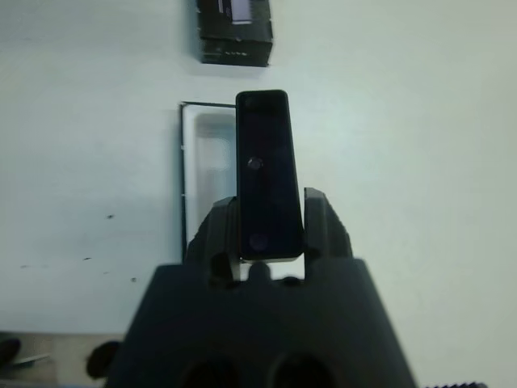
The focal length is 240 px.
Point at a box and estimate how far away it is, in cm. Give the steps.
Position in the image: (236, 30)
Edges: (199, 33), (272, 33)
Size in pixels = 272 - 199 = 73 px
Real size ~ 5.3 cm
Depth = focal length * real size / size in pixels = 240 * 5.3 / 73 = 17.4 cm
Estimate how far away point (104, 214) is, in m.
0.159
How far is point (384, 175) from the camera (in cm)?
21.1
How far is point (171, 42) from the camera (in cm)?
18.4
